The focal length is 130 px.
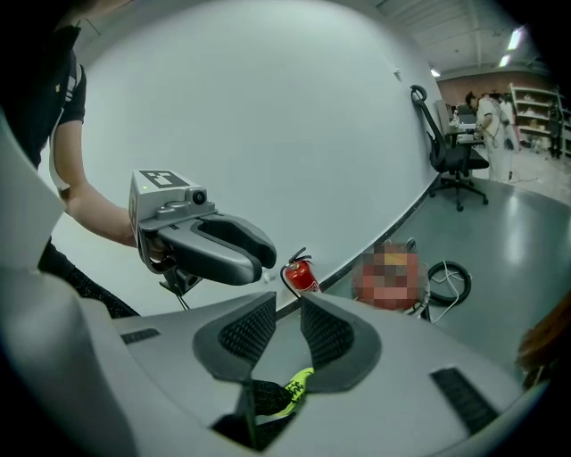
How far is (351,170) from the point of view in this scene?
691 millimetres

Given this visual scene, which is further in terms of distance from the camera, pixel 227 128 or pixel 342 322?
pixel 227 128

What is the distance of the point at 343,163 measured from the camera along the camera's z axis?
66.6 centimetres

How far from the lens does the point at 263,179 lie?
578 mm

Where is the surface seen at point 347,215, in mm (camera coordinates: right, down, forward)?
(378, -65, 771)

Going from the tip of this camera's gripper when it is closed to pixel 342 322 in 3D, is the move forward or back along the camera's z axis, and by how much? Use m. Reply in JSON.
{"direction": "back", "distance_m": 0.045}

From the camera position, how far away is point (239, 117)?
1.531ft

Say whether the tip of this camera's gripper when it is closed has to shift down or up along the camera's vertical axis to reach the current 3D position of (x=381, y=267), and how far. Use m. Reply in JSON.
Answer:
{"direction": "down", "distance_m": 0.096}

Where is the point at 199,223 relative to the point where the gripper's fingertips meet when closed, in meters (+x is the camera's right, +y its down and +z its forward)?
(-0.088, -0.056, 0.027)

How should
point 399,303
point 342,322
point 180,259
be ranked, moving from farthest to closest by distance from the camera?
point 399,303 → point 180,259 → point 342,322

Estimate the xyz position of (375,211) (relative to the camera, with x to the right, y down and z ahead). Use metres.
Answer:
(0.630, -0.106, 0.837)

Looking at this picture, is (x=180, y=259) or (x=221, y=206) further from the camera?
(x=221, y=206)

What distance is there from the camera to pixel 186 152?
1.465 feet

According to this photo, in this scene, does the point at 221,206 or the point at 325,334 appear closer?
the point at 325,334

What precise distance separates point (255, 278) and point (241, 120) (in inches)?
25.33

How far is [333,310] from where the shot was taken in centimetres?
7.3

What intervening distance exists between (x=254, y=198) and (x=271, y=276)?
1.421 feet

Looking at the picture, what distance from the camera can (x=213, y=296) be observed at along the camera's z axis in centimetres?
66.3

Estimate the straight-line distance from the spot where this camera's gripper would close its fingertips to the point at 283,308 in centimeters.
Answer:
87.6

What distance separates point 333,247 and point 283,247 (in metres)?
0.330

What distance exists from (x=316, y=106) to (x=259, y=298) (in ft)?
2.666

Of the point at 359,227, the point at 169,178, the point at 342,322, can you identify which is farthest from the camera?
the point at 359,227

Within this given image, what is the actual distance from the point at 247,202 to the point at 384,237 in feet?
3.461

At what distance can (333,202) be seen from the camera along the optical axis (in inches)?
28.12

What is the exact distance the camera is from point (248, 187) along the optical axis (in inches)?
22.41

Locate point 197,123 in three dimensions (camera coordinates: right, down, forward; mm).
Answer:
(-371, -433, 422)

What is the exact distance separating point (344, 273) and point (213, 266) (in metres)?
1.007
